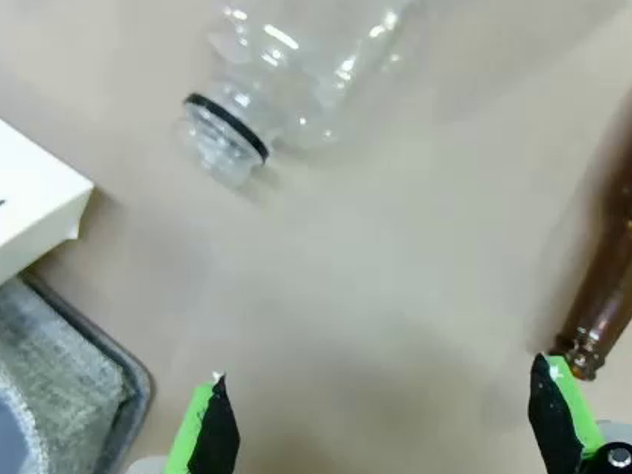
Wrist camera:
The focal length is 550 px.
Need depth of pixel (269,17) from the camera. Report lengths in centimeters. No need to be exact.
I'd estimate 27 cm.
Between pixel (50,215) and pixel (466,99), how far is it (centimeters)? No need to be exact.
~20 cm
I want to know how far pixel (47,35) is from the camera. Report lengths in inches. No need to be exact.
Roughly 10 in from the viewpoint.
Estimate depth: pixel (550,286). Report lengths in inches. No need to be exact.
Maybe 10 in.
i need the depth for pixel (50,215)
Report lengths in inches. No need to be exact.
The camera is 8 in from pixel (50,215).
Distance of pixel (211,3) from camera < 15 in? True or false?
true
